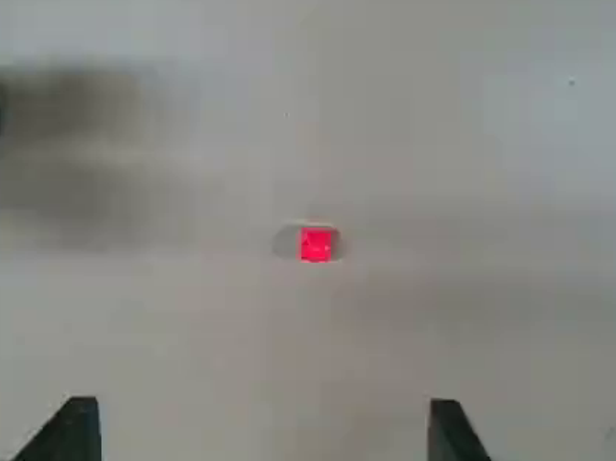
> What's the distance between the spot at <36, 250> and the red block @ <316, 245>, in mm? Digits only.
308
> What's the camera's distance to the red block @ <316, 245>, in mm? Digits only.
588
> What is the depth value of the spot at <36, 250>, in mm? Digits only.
617
